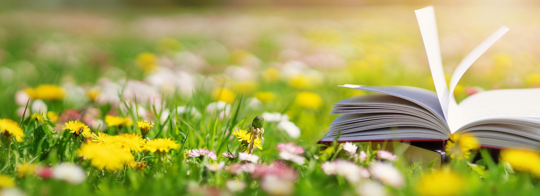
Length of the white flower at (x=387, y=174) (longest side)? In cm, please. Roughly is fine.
The longest measurement of the white flower at (x=387, y=174) is around 3 cm.

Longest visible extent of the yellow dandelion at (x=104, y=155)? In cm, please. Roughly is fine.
Taking its longest dimension, the yellow dandelion at (x=104, y=155) measures about 4 cm.

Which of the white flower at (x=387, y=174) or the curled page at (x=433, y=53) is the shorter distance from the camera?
Between the white flower at (x=387, y=174) and the curled page at (x=433, y=53), the one that comes first in depth is the white flower.

